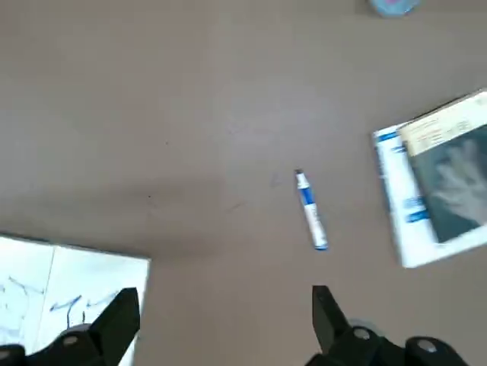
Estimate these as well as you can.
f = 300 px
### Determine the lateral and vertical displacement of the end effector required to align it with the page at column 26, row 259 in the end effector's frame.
31.4 cm to the left, 8.8 cm down

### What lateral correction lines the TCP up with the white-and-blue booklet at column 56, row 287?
27.7 cm to the left

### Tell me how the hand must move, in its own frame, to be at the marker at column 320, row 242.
13.2 cm to the right, 7.7 cm down, 32.0 cm forward

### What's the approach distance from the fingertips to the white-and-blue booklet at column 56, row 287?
27.2 cm

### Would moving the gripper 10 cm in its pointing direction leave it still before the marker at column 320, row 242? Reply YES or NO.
YES

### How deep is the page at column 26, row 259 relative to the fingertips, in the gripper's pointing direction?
26.6 cm

